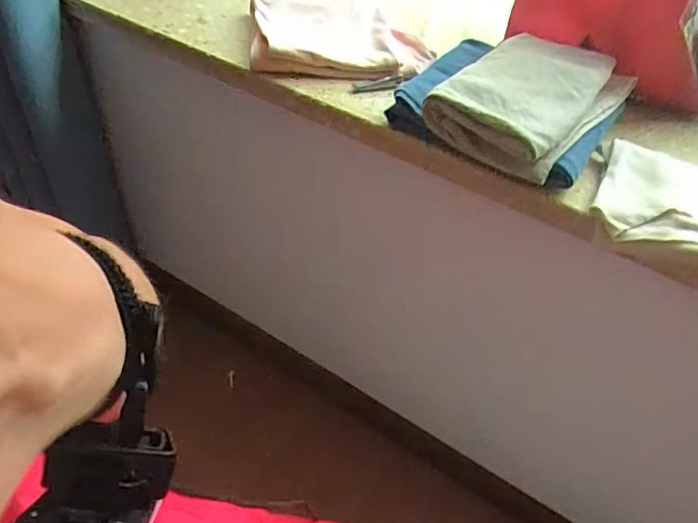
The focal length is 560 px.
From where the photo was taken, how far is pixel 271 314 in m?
1.154

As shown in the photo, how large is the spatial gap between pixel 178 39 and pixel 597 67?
0.587 metres

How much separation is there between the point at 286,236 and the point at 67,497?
2.755 feet

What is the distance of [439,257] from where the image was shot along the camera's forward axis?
0.857 m

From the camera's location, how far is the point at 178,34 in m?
0.839

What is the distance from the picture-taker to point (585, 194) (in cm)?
64.7

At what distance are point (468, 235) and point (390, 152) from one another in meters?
0.162

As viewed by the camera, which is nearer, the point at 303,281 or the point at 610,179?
the point at 610,179

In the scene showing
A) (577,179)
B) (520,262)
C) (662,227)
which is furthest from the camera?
(520,262)

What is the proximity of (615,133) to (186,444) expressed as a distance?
1.076 metres

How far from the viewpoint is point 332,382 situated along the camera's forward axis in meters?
1.191

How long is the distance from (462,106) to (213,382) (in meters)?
0.871

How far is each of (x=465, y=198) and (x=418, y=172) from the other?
7.0 centimetres

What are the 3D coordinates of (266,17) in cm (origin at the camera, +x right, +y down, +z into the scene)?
(-12.8, -37.8, 86.9)

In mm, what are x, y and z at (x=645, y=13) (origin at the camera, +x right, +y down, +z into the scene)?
(384, -321, 725)

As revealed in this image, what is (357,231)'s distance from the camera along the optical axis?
0.916m

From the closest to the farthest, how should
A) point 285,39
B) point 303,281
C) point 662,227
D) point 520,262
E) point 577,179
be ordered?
point 662,227
point 577,179
point 520,262
point 285,39
point 303,281

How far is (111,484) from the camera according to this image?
0.169m

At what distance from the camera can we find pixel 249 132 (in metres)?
0.872

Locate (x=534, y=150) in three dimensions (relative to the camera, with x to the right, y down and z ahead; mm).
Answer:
(195, -117, 590)

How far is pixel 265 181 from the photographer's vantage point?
93.3 cm

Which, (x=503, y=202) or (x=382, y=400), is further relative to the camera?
(x=382, y=400)

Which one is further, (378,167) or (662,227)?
(378,167)
